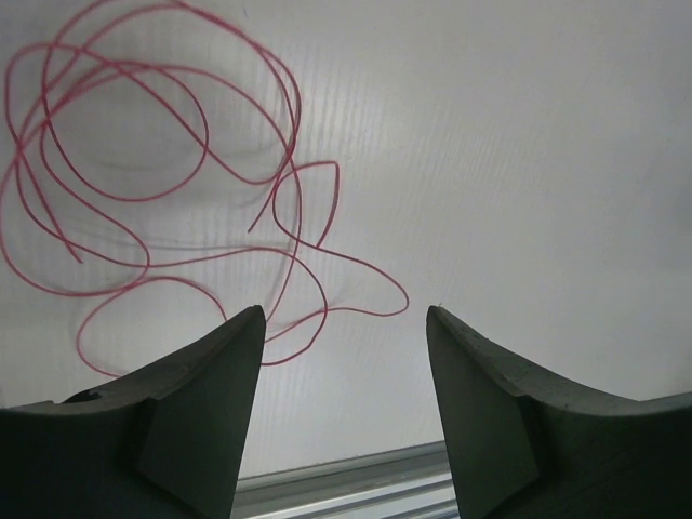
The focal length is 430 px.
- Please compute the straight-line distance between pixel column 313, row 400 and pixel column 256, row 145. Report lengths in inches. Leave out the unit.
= 6.4
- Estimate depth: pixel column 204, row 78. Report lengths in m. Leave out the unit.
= 0.171
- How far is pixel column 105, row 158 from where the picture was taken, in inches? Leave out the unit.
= 6.7
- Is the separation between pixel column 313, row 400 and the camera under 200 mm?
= no
